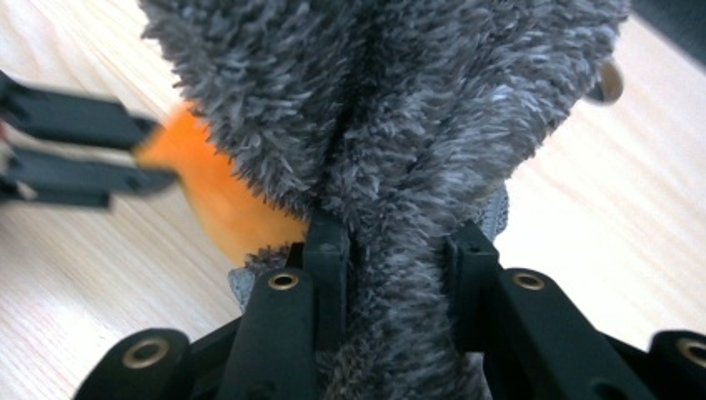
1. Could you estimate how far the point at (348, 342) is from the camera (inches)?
3.2 inches.
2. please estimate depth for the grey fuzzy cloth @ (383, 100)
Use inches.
2.9 inches.
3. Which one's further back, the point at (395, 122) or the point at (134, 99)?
The point at (134, 99).
